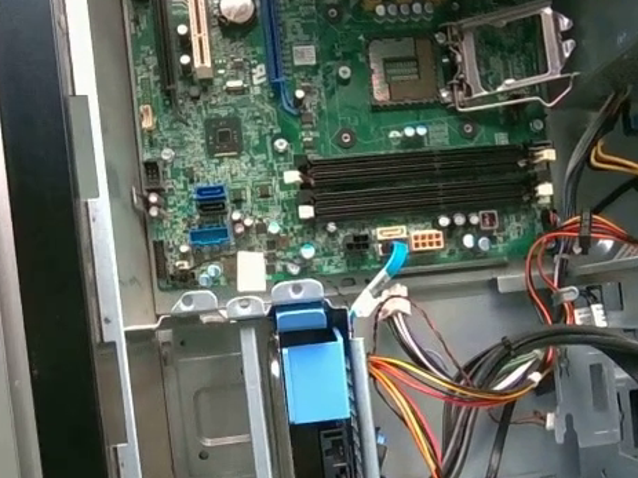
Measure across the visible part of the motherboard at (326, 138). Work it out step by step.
True size ≈ 24.3 cm
Opposite edges: (141, 138), (544, 138)
Size in pixels = 544 - 141 = 403 px
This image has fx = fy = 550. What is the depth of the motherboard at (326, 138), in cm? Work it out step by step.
Distance = focal length × true size / size in pixels = 550 × 24.3 / 403 = 33.2 cm
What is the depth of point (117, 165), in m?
0.273
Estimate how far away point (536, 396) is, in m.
0.350
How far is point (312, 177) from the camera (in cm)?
31.5
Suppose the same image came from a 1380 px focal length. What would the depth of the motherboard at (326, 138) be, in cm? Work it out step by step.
Distance = focal length × true size / size in pixels = 1380 × 24.3 / 403 = 83.2 cm
